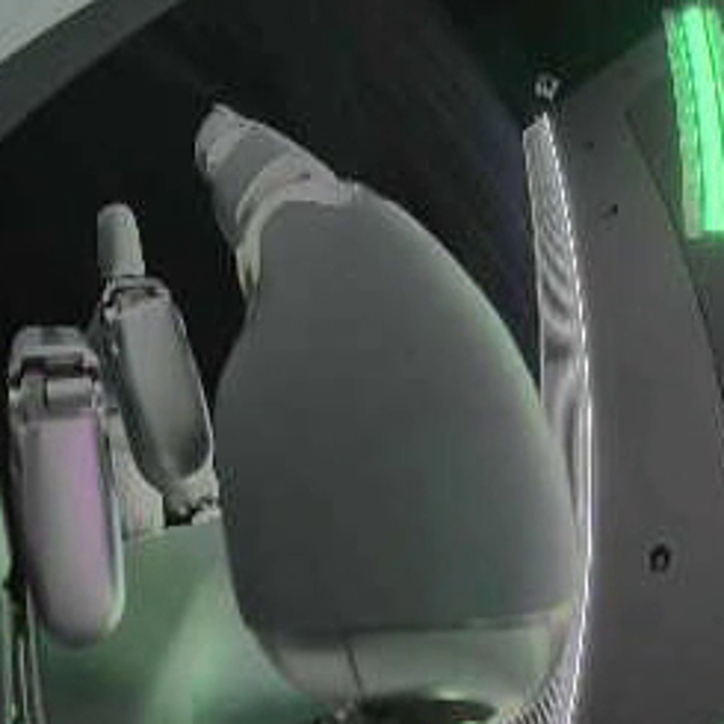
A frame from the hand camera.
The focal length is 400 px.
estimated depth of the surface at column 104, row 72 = 28.6 cm.
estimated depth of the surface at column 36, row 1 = 13.9 cm.
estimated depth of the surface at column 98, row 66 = 27.9 cm.
